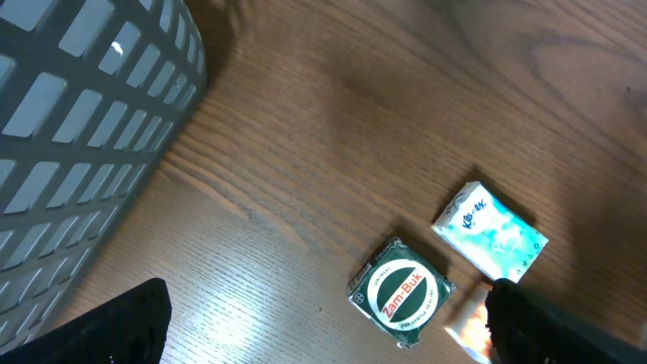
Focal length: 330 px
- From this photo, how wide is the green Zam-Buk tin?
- 0.066 metres.
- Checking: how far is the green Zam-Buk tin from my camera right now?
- 0.261 metres.
